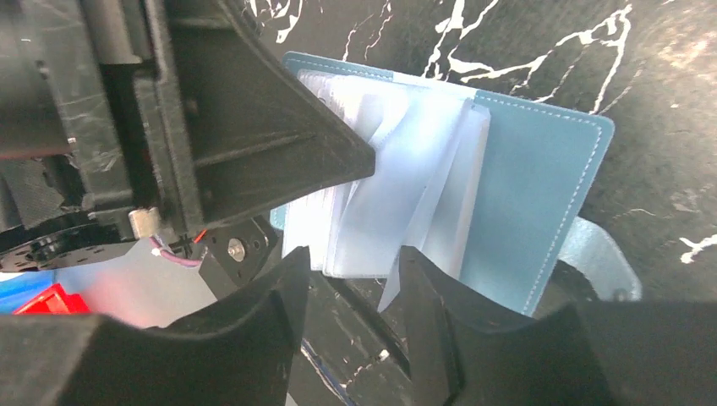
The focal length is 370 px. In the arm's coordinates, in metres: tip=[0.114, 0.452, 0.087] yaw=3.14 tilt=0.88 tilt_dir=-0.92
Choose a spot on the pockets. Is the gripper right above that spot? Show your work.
Pockets: at (381, 211)
Where the gripper would land: (387, 229)
Gap right in the picture ≈ -0.002 m
Gap up in the picture ≈ 0.009 m
Picture right, in the arm's axes = (cos(yaw), sin(yaw)) = (cos(3.14), sin(3.14)) = (-1.000, 0.002)
Picture up, in the arm's axes = (-sin(yaw), cos(yaw)) = (-0.002, -1.000)
Move = gap right * picture right + gap up * picture up = -0.002 * (-1.000, 0.002) + 0.009 * (-0.002, -1.000) = (0.002, -0.009) m
Target = tip + move = (0.114, 0.452) + (0.002, -0.009) = (0.116, 0.443) m
Length of the move = sqrt(0.002^2 + (-0.009)^2) = 0.009 m
Lined up (within 0.02 m)? 0.009 < 0.02, so yes
